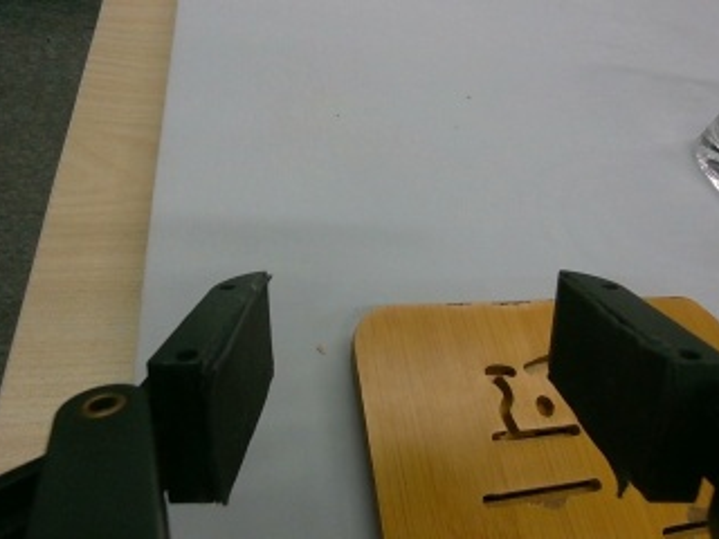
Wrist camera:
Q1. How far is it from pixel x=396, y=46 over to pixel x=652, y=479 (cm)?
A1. 23.5 cm.

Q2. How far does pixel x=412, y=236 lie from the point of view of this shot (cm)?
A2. 18.4 cm.

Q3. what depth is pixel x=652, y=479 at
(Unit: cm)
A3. 7.1 cm.

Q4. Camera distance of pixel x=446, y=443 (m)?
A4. 0.134 m.

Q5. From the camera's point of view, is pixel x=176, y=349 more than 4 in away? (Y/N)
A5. N.

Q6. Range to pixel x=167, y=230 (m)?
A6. 0.162 m.

